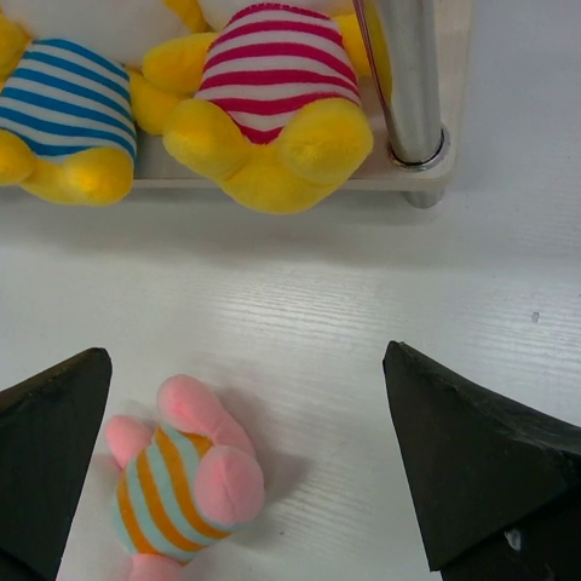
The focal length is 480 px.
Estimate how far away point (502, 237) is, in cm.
28.6
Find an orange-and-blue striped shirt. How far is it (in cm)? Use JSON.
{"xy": [159, 519], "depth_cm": 25.8}
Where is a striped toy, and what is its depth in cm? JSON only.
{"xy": [189, 490], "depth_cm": 25.5}
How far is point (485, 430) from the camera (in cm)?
8.2
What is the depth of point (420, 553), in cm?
27.1
